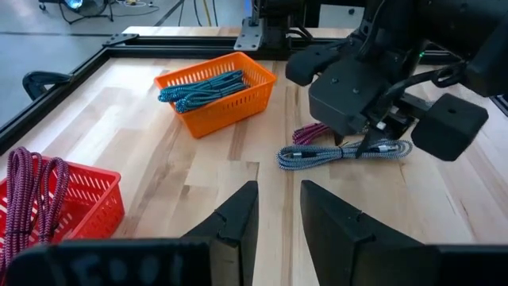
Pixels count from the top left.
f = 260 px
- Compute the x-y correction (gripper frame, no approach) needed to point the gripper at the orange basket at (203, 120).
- left 8.2 centimeters, down 3.1 centimeters
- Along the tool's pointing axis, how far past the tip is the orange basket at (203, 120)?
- around 23.9 centimeters
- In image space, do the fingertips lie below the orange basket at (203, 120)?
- yes
